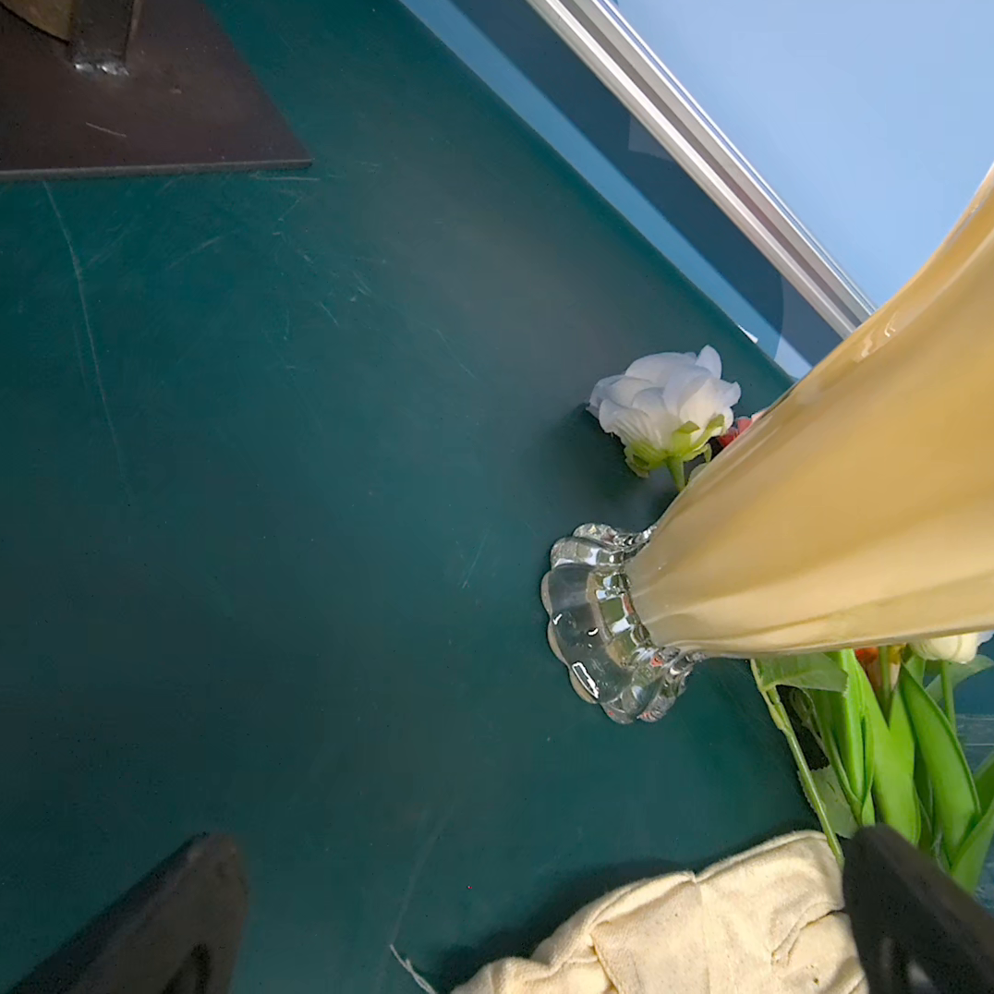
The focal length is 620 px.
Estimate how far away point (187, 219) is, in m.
0.230
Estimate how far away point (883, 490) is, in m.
0.170
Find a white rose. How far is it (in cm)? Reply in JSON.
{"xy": [667, 405], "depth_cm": 30.5}
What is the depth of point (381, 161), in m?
0.311
